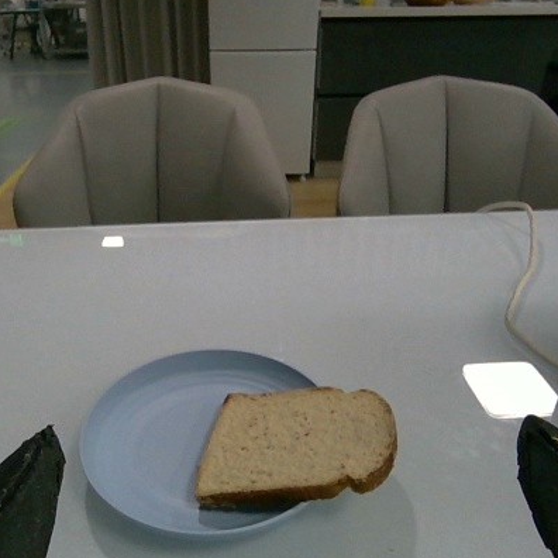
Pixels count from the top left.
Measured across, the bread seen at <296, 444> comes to 14 cm.
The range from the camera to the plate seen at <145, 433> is 45 cm.
